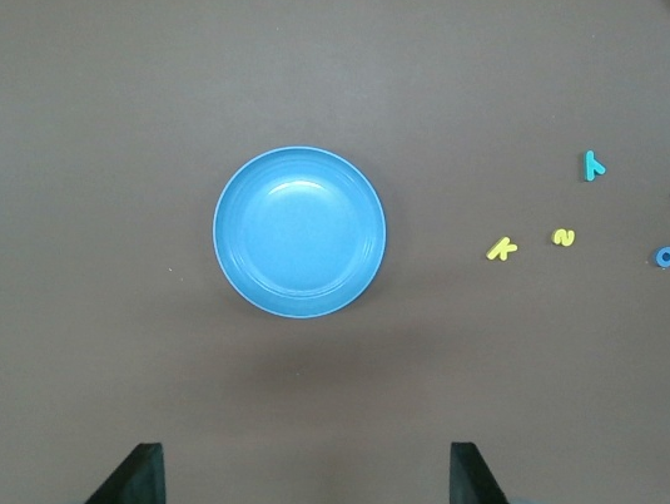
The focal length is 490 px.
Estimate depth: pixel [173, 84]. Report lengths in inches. around 21.8in
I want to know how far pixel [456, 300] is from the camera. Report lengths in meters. around 0.597m
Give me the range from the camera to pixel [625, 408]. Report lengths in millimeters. around 624mm
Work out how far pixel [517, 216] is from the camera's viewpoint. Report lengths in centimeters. around 58.3cm
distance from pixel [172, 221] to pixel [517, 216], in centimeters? around 41.3cm
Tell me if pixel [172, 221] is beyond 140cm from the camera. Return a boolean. false
